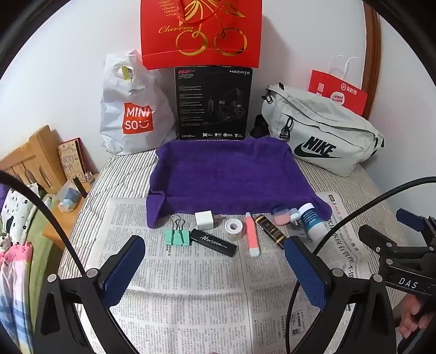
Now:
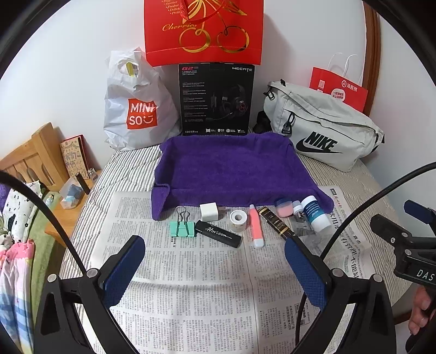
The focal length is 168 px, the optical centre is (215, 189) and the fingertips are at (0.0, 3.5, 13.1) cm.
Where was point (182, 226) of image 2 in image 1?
[177, 235]
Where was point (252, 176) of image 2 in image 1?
[249, 182]
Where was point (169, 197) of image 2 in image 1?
[164, 205]
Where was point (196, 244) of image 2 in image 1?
[191, 252]
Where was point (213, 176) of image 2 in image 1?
[210, 182]
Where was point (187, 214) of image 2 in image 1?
[182, 222]
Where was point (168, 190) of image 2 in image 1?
[163, 198]
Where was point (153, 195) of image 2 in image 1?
[148, 202]
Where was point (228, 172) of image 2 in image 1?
[225, 179]
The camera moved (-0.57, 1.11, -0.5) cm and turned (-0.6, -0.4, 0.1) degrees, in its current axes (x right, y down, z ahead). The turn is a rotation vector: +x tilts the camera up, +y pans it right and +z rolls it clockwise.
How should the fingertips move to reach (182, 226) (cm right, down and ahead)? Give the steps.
In image 1: (177, 235)
Lens distortion: small
With the camera's turn undone = (177, 235) rotated by (0.6, 0.4, -0.1) degrees = (178, 233)
Shift in y = 233 - 226 = 7 px, too small to triangulate
Depth by eye ≈ 27.1 cm
Right of the camera ≈ -5.5 cm
Down from the camera ≈ 6.3 cm
Offset = (right, down, depth) - fingertips = (-5.5, 6.3, 27.1) - (0.0, 3.5, 13.1) = (-5.5, 2.8, 14.0) cm
If I closed now, would that point be between the fingertips? no
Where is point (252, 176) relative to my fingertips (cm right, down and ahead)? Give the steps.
In image 1: (249, 182)
Lens distortion: small
With the camera's turn undone = (249, 182) rotated by (0.6, 0.4, -0.1) degrees = (250, 180)
Shift in y = 180 - 176 = 4 px, too small to triangulate
Depth by eye ≈ 37.6 cm
Right of the camera ≈ 8.5 cm
Down from the camera ≈ -3.0 cm
Offset = (right, down, depth) - fingertips = (8.5, -3.0, 37.6) - (0.0, 3.5, 13.1) = (8.5, -6.5, 24.5) cm
If I closed now, would that point be between the fingertips? no
